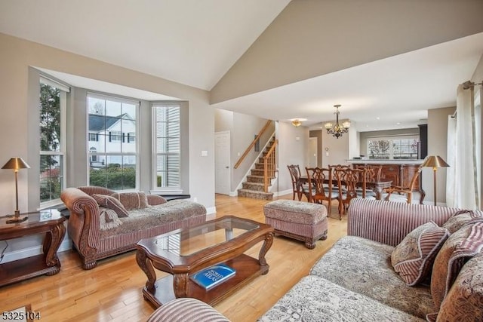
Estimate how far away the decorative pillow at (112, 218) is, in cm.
263.3
